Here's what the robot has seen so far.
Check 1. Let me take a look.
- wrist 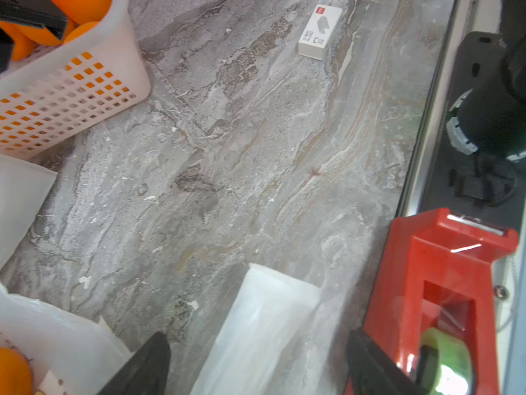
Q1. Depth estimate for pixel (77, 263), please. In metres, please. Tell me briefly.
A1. Around 0.251 meters.

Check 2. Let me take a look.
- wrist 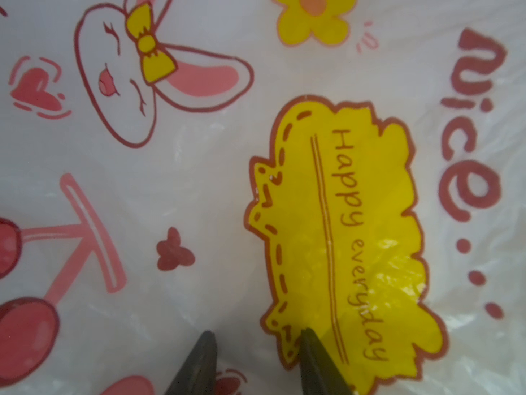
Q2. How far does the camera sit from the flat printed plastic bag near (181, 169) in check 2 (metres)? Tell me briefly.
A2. Close to 0.096 meters.

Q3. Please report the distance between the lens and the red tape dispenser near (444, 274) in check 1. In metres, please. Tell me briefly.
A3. The red tape dispenser near (444, 274) in check 1 sits about 0.160 meters away.

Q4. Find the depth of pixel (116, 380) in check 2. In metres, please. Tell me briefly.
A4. 0.087 meters.

